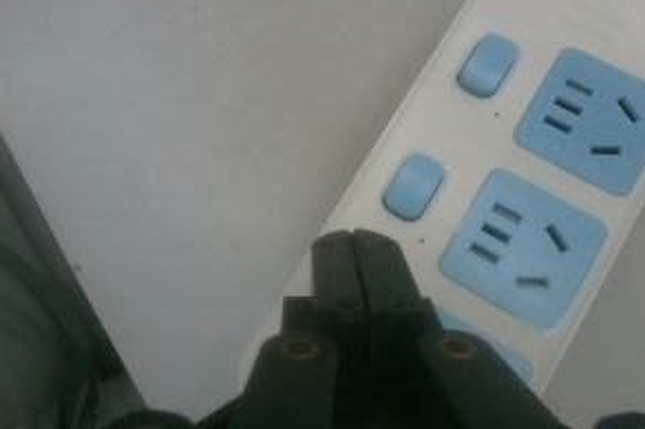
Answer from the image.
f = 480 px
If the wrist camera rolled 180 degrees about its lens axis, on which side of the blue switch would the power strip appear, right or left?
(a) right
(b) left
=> b
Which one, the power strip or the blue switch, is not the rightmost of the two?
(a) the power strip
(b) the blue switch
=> b
